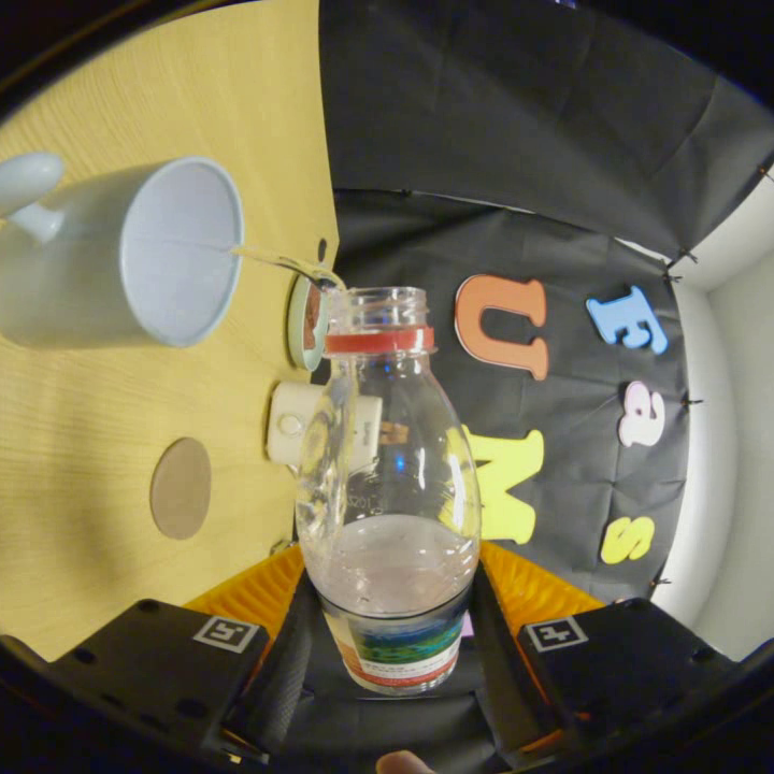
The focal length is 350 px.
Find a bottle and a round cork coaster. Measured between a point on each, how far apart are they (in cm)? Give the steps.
Bottle: at (389, 482), depth ~ 9.4 cm
Round cork coaster: at (180, 490), depth ~ 29.1 cm
Difference in the image plane ~ 22.1 cm
Depth difference = 29.1 - 9.4 = 19.7 cm
Total distance = sqrt(difference in the image plane**2 + depth difference**2) = sqrt(22.1**2 + 19.7**2) = 29.6 cm
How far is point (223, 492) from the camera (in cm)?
39.4
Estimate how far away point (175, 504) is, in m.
0.281
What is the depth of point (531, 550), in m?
0.857
